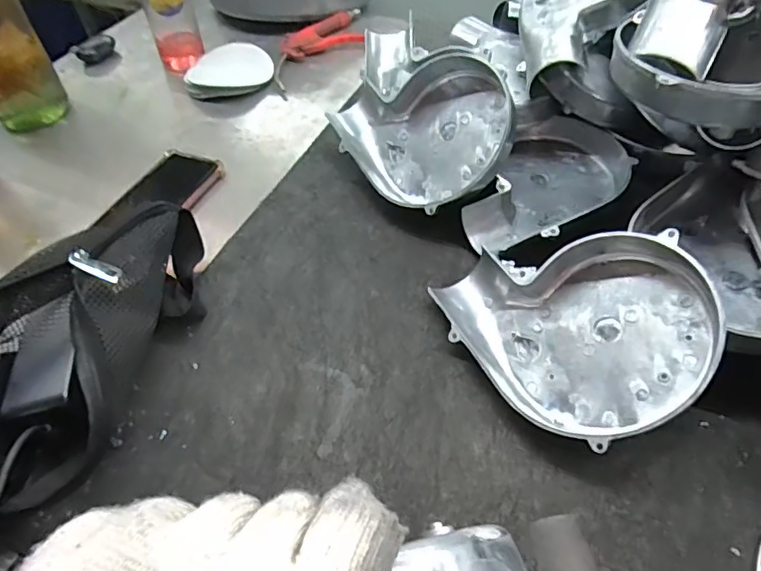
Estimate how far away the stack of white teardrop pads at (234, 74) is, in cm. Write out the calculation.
Edge pixels: (183, 76), (273, 63)
Physical span: about 12.3 cm
Apparent span = sqrt((273 - 183)^2 + (76 - 63)^2) = 91 px
Focal length: about 530 px
Distance from the camera = focal length * physical span / apparent span = 530 * 12.3 / 91 = 71.6 cm
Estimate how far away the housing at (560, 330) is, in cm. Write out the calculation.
Edge pixels: (447, 337), (725, 337)
Physical span: about 20.5 cm
Apparent span = 725 - 447 = 278 px
Distance from the camera = focal length * physical span / apparent span = 530 * 20.5 / 278 = 39.1 cm
